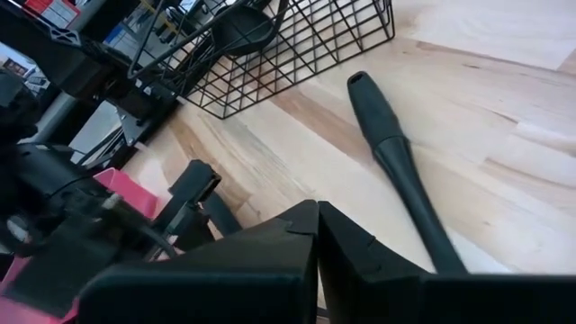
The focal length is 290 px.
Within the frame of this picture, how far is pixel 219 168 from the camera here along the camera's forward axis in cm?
35.6

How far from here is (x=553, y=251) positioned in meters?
0.159

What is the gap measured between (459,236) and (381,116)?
4.10 inches

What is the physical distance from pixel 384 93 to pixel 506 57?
0.309 feet

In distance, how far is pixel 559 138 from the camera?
0.599 ft

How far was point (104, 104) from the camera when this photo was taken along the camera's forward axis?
74.9 cm

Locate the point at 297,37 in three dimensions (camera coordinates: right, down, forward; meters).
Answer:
(0.013, -0.174, 0.403)

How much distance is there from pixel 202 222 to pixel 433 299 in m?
0.208

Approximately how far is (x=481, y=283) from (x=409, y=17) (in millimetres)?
333

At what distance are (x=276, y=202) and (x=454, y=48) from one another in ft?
0.693

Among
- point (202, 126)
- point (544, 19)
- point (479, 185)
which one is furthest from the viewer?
point (202, 126)

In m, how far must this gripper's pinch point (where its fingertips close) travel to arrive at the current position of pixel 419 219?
0.117

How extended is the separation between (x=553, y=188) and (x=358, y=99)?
0.482 ft

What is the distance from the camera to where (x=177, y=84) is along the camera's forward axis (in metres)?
0.501

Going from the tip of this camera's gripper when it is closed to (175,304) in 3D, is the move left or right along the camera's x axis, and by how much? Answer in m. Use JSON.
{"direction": "left", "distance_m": 0.024}

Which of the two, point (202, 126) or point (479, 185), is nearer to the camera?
point (479, 185)

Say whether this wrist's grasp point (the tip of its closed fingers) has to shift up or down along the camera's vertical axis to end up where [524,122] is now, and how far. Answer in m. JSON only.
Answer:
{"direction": "up", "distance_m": 0.046}

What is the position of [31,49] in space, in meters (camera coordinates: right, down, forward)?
(-0.320, -0.141, 0.362)

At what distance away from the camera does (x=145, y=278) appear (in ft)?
0.117

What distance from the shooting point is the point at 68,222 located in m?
0.159

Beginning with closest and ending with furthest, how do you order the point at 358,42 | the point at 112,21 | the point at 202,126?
the point at 358,42, the point at 202,126, the point at 112,21

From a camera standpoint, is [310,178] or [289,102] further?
[289,102]

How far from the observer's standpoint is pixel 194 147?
41.1 centimetres

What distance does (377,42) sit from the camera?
0.311m

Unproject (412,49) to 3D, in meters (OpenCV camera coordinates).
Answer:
(0.120, -0.109, 0.281)

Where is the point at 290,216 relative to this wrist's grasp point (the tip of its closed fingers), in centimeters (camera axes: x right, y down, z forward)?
(-1.0, -0.2, -1.9)
